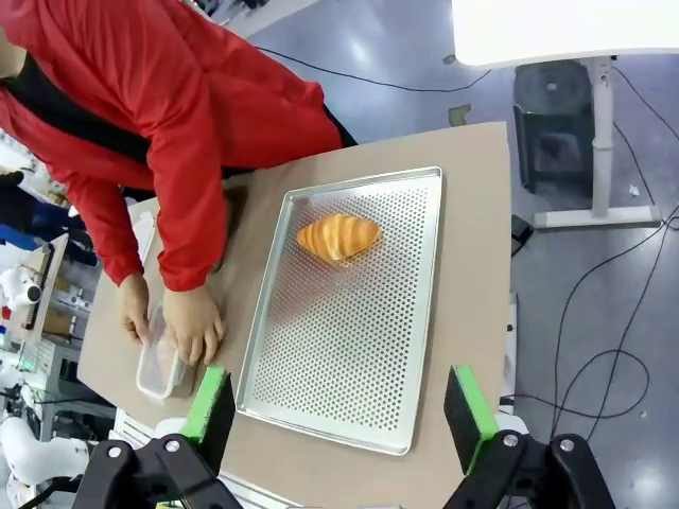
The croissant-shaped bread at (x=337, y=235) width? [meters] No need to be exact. Around 0.07 m across.
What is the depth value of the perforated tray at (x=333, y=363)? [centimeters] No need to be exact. It's 54 cm away.
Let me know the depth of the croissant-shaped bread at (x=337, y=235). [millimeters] The camera is 563 mm from the croissant-shaped bread at (x=337, y=235).
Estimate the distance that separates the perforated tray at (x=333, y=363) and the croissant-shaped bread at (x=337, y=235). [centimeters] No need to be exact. Estimated: 18 cm.
